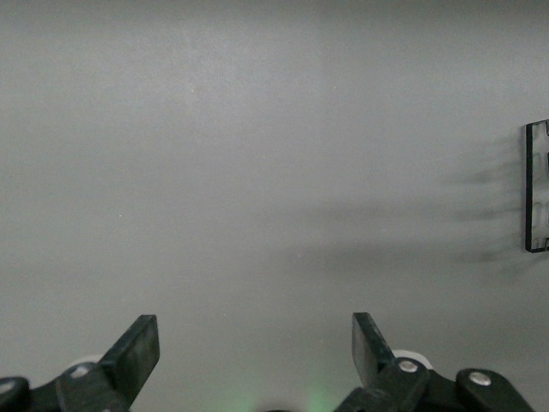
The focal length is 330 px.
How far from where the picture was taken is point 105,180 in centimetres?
57.3

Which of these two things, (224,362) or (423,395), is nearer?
(423,395)

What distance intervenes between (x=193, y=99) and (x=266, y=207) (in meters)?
0.214

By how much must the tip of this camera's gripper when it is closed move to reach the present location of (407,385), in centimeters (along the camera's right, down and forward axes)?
(4.8, -1.1, -6.9)

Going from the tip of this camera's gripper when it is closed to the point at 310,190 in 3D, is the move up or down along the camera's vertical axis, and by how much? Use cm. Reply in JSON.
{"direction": "up", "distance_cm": 9.6}

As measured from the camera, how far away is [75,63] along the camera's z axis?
528 millimetres

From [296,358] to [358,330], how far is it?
56.8 centimetres

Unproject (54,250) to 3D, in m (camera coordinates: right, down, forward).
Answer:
(-0.409, 0.074, 0.606)

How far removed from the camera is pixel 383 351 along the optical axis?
0.116 metres

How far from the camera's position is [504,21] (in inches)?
19.78

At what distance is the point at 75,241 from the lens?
60.1 cm

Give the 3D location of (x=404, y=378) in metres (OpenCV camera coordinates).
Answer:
(0.038, 0.051, 0.099)

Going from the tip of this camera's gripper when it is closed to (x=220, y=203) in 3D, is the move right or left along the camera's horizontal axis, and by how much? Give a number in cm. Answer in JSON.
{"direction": "left", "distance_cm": 8.8}

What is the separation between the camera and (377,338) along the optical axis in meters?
0.124

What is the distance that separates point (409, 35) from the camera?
509 mm

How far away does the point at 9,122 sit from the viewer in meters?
0.552

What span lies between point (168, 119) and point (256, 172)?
0.169 m

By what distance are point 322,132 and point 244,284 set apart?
0.306 meters

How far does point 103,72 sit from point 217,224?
0.307 meters

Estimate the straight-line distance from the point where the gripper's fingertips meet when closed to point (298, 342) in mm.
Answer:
518

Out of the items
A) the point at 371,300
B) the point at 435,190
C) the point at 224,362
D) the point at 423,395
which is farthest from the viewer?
the point at 224,362

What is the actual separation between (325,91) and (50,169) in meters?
0.487

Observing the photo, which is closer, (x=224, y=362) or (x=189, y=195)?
(x=189, y=195)

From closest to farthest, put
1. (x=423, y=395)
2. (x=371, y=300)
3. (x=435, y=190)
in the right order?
(x=423, y=395)
(x=435, y=190)
(x=371, y=300)

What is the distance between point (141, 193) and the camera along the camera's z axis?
57.7cm

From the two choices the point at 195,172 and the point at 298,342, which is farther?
the point at 298,342

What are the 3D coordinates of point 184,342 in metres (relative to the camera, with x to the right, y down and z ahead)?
(-0.181, 0.259, 0.647)
